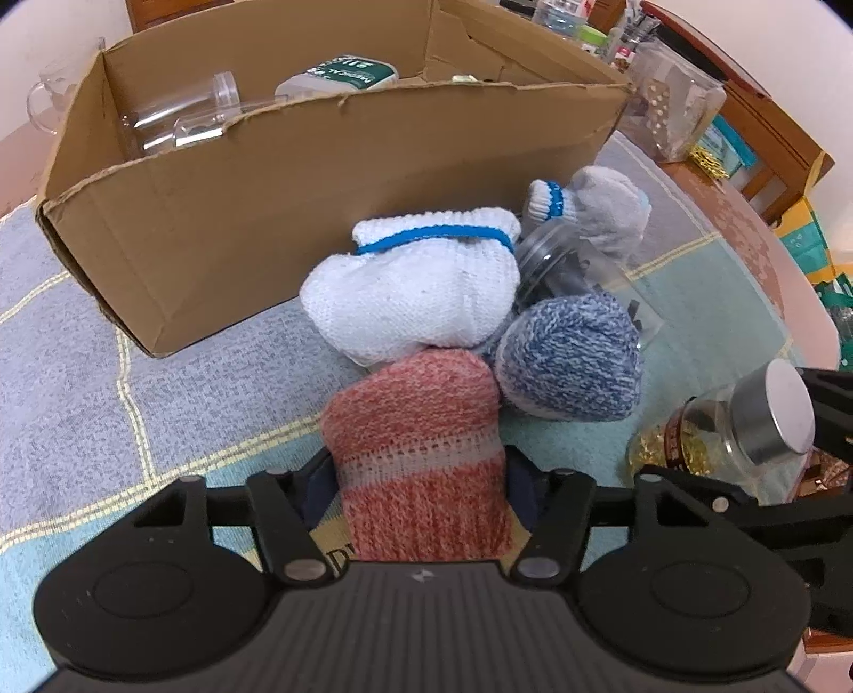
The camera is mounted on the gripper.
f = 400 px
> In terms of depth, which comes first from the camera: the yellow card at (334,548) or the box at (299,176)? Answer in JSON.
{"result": "box"}
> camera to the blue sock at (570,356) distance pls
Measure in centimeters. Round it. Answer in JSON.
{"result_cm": 11}
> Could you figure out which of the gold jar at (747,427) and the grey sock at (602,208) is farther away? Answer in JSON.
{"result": "grey sock"}
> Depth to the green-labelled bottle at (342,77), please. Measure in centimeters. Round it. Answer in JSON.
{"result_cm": 23}
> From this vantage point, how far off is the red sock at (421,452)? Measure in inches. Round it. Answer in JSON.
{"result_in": 5}
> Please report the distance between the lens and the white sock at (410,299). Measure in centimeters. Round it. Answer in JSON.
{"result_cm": 13}
